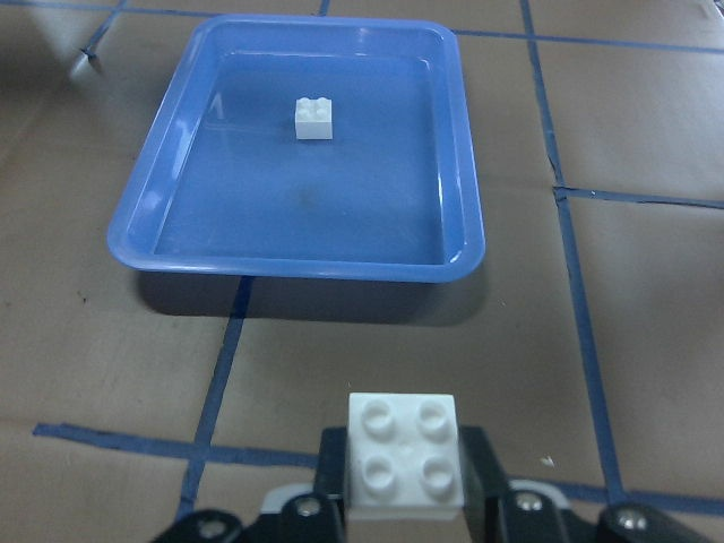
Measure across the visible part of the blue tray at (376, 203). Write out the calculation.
True size ≈ 26.5 cm
Opposite edges: (146, 141), (472, 153)
Apparent size = √((472 − 146)² + (153 − 141)²) = 326 px
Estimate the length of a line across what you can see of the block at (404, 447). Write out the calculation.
True size ≈ 3.4 cm
Opposite edges: (404, 518), (405, 393)
Apparent size = √((405 − 404)² + (518 − 393)²) = 125 px
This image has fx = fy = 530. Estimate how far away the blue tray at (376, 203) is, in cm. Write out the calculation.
Depth = focal length × true size / apparent size = 530 × 26.5 / 326 = 43.1 cm
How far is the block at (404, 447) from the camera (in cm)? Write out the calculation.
Depth = focal length × true size / apparent size = 530 × 3.4 / 125 = 14.4 cm
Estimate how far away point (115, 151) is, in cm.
46.5
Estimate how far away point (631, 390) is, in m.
0.332
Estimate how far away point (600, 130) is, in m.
0.493
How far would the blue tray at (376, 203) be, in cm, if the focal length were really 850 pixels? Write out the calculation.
Depth = focal length × true size / apparent size = 850 × 26.5 / 326 = 69.1 cm
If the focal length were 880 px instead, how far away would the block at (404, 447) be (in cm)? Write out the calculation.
Depth = focal length × true size / apparent size = 880 × 3.4 / 125 = 23.9 cm
